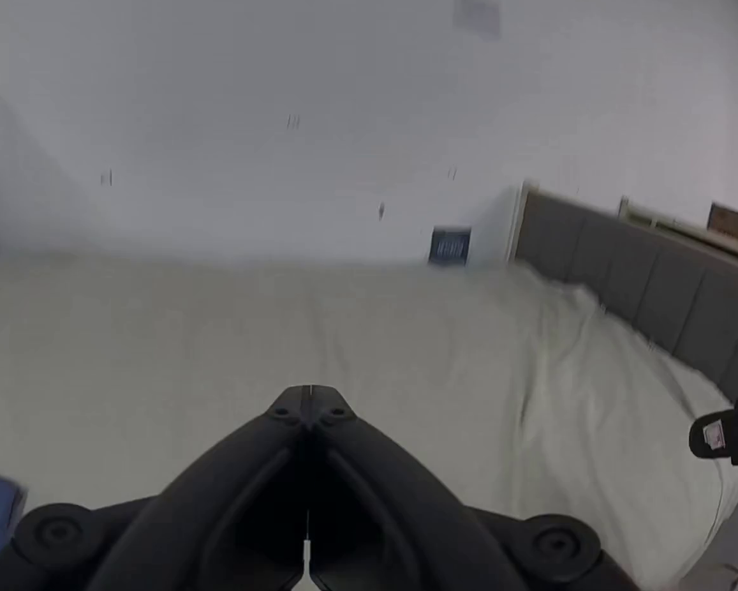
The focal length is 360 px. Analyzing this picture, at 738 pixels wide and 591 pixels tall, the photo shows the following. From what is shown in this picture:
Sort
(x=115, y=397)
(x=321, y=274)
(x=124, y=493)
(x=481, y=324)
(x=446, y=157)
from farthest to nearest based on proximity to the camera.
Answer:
1. (x=446, y=157)
2. (x=321, y=274)
3. (x=481, y=324)
4. (x=115, y=397)
5. (x=124, y=493)

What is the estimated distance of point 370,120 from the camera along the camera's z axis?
112.9cm

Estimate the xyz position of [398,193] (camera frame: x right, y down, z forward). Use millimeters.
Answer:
(114, -367, 1270)

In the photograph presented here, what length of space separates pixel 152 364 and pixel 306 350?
0.992 feet

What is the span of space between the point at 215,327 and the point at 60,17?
1182 mm

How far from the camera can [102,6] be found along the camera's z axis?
2.196ft

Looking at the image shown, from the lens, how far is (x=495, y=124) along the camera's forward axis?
1.270m

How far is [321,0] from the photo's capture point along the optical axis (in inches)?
35.24

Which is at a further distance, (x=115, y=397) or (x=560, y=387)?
(x=560, y=387)

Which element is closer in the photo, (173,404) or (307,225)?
(173,404)

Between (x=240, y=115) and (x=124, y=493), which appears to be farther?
(x=240, y=115)

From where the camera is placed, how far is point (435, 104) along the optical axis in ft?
3.834

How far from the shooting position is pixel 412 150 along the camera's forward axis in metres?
1.217

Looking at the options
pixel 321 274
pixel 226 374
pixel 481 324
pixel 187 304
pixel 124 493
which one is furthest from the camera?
pixel 321 274

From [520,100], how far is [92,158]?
1641mm

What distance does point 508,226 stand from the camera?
1475 millimetres

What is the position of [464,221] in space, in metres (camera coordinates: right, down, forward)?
(0.388, -0.287, 1.399)

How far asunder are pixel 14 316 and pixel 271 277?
720 millimetres

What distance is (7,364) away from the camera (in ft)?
1.439

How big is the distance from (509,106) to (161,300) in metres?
1.415

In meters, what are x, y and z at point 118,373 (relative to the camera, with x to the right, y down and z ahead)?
(-0.434, 0.157, 0.532)

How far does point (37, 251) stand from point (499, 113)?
1801mm

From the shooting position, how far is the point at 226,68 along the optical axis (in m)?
0.913
